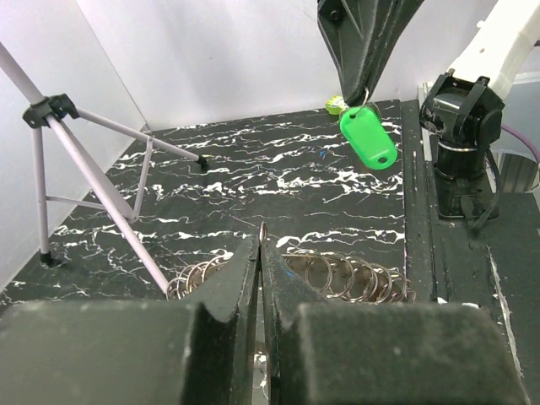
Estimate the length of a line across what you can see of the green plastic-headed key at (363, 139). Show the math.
Actual span ≈ 2.2 cm
Edges: (351, 146), (384, 129)
Span in the image = √((384 − 351)² + (146 − 129)²) = 37 px
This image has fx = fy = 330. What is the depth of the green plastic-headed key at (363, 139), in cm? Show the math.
Depth = focal length × actual span ÷ span in the image = 330 × 2.2 ÷ 37 = 19.6 cm
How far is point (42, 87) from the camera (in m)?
0.704
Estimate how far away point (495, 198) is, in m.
0.442
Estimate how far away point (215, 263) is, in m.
0.510
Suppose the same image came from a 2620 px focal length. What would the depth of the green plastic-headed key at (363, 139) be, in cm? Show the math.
Depth = focal length × actual span ÷ span in the image = 2620 × 2.2 ÷ 37 = 155.8 cm
